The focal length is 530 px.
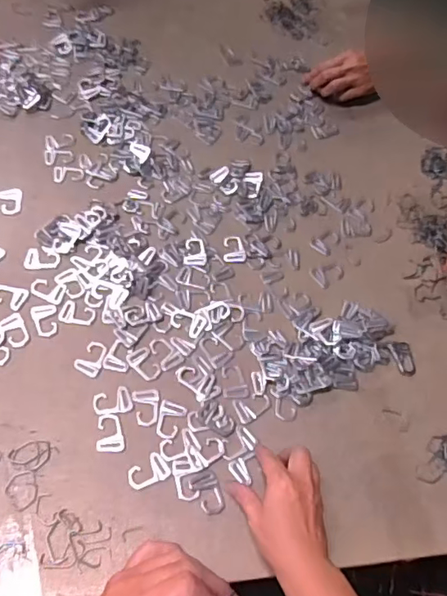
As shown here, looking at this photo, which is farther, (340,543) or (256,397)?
(256,397)

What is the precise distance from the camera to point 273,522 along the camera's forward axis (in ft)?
1.546

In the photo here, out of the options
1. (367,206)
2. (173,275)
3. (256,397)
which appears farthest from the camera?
(367,206)

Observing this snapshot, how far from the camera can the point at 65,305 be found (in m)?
0.647

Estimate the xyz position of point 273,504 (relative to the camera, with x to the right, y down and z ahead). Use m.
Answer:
(0.045, 0.190, 0.482)

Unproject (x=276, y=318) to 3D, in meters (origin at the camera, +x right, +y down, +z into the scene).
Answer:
(0.065, 0.027, 0.667)

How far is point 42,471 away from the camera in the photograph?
1.748ft

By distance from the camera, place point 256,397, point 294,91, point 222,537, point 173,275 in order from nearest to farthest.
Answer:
point 222,537 < point 256,397 < point 173,275 < point 294,91

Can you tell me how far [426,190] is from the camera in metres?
0.824

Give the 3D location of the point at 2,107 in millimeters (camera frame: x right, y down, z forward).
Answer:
(-348, -297, 843)

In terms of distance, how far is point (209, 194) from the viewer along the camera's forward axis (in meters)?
0.778

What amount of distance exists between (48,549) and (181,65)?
2.613ft

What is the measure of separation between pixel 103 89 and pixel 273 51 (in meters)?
0.320

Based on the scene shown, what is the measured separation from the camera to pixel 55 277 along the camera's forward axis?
26.28 inches

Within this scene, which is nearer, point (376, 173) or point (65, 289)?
point (65, 289)

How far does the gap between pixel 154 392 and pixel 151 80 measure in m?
0.570

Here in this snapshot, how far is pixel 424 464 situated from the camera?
1.922ft

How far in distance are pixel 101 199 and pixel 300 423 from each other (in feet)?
1.344

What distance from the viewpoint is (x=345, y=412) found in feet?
1.997

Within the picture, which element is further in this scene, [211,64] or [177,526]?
[211,64]

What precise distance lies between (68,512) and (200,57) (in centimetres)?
79.2

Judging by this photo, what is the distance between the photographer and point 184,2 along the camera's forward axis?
1067 millimetres

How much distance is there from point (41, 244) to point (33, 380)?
0.639ft
